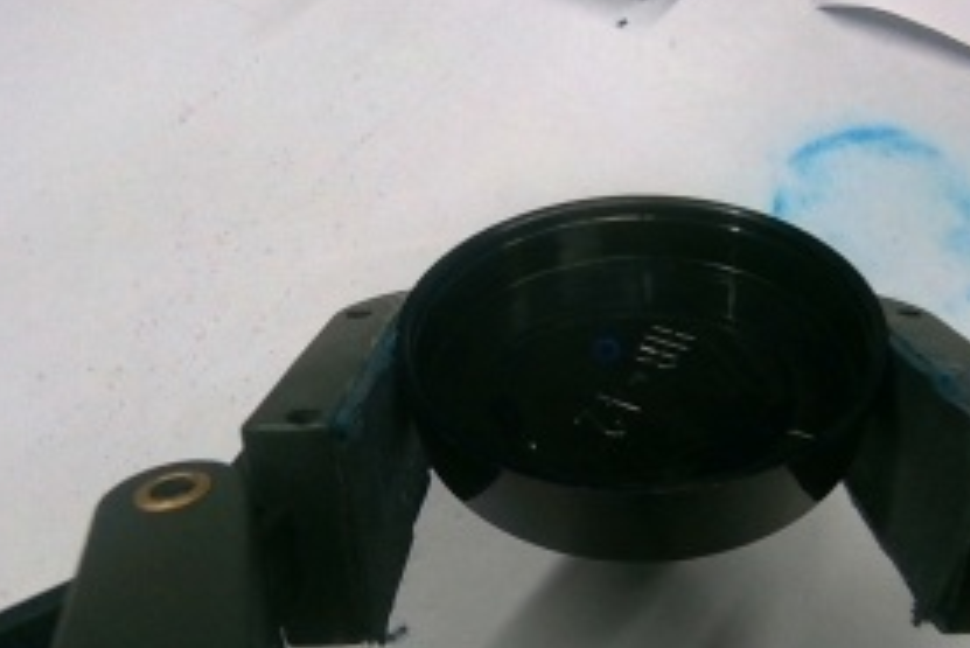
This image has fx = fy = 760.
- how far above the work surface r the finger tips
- Around 1.3 inches.
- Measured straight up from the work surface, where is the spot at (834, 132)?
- Around 0.0 inches.
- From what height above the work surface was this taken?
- Around 5.0 inches.
